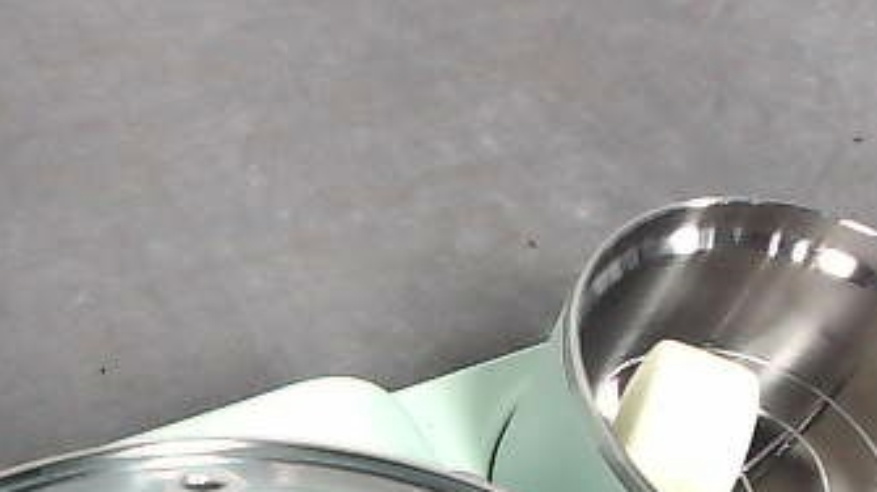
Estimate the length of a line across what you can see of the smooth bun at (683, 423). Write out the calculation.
True size ≈ 4.1 cm
Edges: (624, 390), (744, 458)
Size in pixels = sqrt((744 - 624)^2 + (458 - 390)^2) = 138 px
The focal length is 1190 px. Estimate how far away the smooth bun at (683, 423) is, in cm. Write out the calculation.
Depth = focal length * true size / size in pixels = 1190 * 4.1 / 138 = 35.4 cm
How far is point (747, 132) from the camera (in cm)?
64.7
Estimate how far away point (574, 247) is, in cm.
57.8
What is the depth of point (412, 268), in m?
0.557
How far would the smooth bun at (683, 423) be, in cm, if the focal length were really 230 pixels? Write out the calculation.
Depth = focal length * true size / size in pixels = 230 * 4.1 / 138 = 6.8 cm
